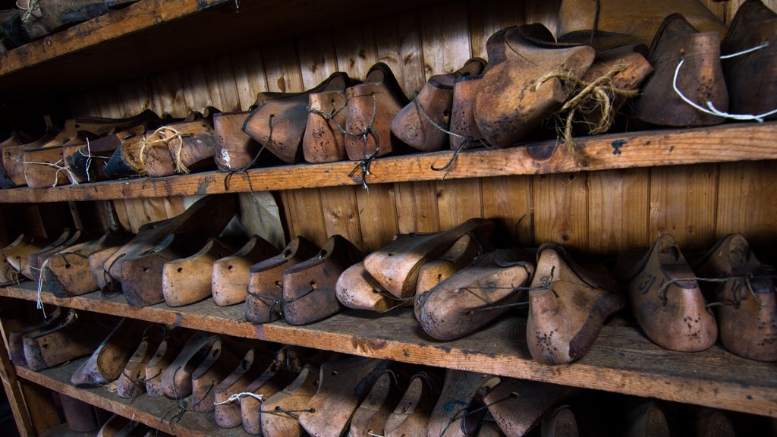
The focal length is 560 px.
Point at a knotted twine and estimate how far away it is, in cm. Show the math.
Location: (582, 103)
Edge pixels: (564, 149), (618, 64)
Size in pixels = √((618 - 564)² + (149 - 64)²) = 101 px
True size ≈ 11.8 cm
Distance = focal length × true size / size in pixels = 560 × 11.8 / 101 = 65.4 cm
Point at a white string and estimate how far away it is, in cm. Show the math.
Location: (58, 170)
Edge pixels: (25, 161), (77, 181)
Size in pixels = √((77 - 25)² + (181 - 161)²) = 56 px
True size ≈ 12.4 cm
Distance = focal length × true size / size in pixels = 560 × 12.4 / 56 = 124.0 cm
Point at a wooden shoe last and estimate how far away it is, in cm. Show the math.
Location: (417, 254)
Edge pixels: (372, 276), (487, 220)
Size in pixels = √((487 - 372)² + (276 - 220)²) = 128 px
True size ≈ 20.4 cm
Distance = focal length × true size / size in pixels = 560 × 20.4 / 128 = 89.2 cm
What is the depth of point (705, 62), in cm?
61.5
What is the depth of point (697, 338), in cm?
68.0
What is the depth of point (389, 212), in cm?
113.8
